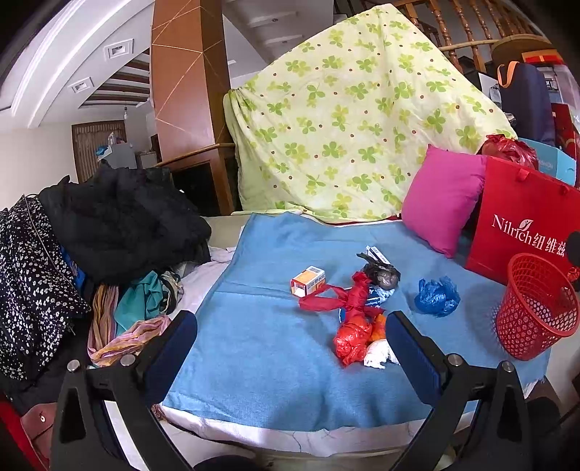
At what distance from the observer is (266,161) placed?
3.622ft

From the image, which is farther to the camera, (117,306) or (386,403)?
(117,306)

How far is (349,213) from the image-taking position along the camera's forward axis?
41.42 inches

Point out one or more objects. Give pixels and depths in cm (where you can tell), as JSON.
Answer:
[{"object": "red paper shopping bag", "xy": [526, 225]}, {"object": "rope", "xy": [348, 301]}, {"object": "blue woven blanket", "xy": [276, 362], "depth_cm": 38.1}, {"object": "crumpled orange-red plastic bag", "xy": [353, 341], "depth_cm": 33.5}, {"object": "red plastic mesh basket", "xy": [537, 312]}]

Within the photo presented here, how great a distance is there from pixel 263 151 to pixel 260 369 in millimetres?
1056

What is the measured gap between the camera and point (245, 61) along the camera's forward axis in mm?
3094

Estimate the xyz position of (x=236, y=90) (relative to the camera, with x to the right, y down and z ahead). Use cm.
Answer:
(-32.3, -96.6, 108.6)

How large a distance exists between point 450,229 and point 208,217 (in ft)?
3.632

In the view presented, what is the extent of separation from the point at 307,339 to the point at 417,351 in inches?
15.10

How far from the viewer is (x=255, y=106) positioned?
1093mm

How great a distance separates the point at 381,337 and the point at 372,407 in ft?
0.424

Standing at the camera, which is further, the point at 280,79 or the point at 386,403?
the point at 280,79

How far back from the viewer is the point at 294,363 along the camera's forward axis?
0.375 metres

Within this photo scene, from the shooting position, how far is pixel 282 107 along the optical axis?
1.077 meters

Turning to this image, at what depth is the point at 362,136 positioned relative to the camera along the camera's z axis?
1.060 metres

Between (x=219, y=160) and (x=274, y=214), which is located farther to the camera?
(x=219, y=160)

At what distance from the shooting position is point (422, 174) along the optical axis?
719mm

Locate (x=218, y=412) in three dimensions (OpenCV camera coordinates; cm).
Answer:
(-11.9, 27.7, 28.6)
